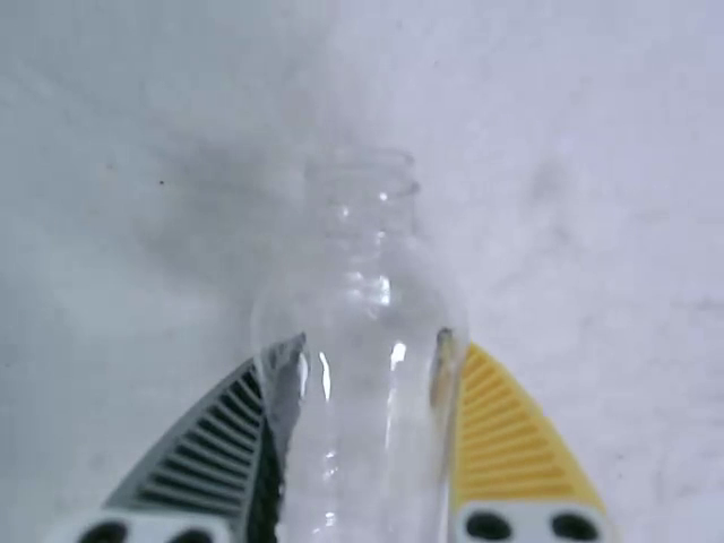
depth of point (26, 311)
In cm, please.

Somewhere near 12.9 cm.

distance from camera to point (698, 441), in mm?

143 mm, roughly.

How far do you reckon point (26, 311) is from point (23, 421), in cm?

Looks like 3.2 cm.

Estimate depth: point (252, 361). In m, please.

Depth: 0.136 m.

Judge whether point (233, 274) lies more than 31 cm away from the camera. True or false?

False

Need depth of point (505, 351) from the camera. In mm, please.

Somewhere near 134 mm.

